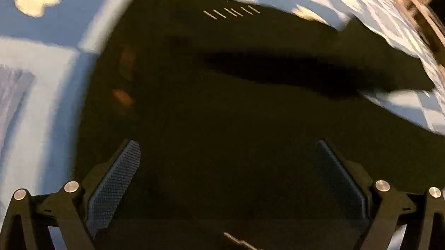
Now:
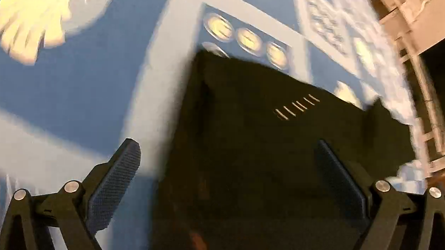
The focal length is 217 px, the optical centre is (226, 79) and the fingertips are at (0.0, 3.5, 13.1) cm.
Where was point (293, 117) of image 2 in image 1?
[223, 18]
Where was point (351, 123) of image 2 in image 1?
[301, 28]
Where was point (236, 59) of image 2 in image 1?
out of view
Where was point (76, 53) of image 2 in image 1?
[66, 6]
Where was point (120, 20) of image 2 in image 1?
out of view
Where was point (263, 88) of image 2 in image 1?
[192, 0]
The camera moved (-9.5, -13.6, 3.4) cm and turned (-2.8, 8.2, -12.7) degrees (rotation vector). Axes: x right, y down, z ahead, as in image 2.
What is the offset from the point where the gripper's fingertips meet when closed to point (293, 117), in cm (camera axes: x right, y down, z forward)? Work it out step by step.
Match in image 1: (223, 18)
Lens distortion: small
Corrected for the turn = (223, 18) rotated by (2.8, -8.2, 12.7) degrees = (207, 3)
Disparity in y = 3 − 117 = -114 px
Pixels from centre = 3 − 79 = -76 px
Depth = (focal length × move down − pixels from centre × move ahead) ÷ disparity = (217 × (-13.6) − (-76) × 3.4) ÷ (-114) = (-2951.2 − (-258.4)) ÷ (-114) = -2692.8 ÷ (-114) = 23.6 cm
Right of the camera ≈ 7.6 cm
Down from the camera ≈ 4.3 cm
Offset = (right, down, depth) − fingertips = (7.6, 4.3, 23.6) − (0.0, 3.5, 13.1) = (7.6, 0.8, 10.5) cm
Would closing now pinch that exact spot? no
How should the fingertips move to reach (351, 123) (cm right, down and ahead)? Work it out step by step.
Match in image 1: (301, 28)
Lens distortion: too large to triangulate
Estimated depth ≈ 30.0 cm
Right of the camera ≈ 19.8 cm
Down from the camera ≈ 6.9 cm
Offset = (right, down, depth) − fingertips = (19.8, 6.9, 30.0) − (0.0, 3.5, 13.1) = (19.8, 3.4, 16.9) cm
Would closing now pinch that exact spot? no
